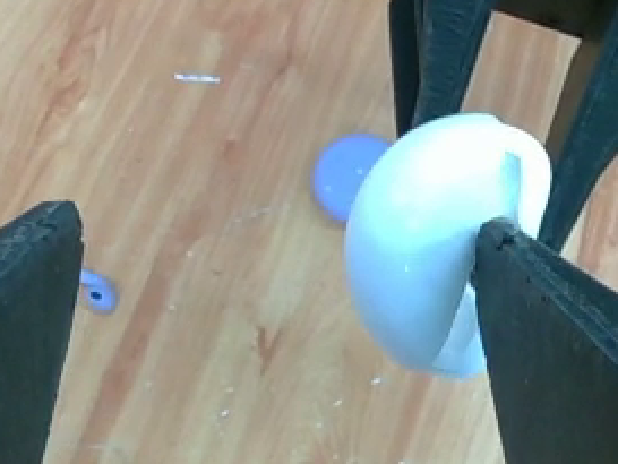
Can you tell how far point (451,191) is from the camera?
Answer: 0.159 meters
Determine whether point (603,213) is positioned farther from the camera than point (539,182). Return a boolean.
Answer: true
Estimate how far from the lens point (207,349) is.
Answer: 0.450 meters
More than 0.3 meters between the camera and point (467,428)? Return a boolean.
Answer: true
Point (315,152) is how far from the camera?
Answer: 0.484 meters
